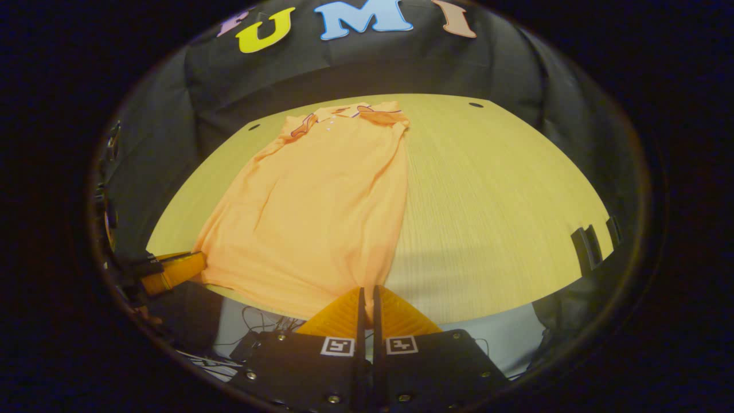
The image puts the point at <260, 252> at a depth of 17 cm.
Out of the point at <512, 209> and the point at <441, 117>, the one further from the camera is the point at <441, 117>.
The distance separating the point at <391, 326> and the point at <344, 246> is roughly 10 cm.
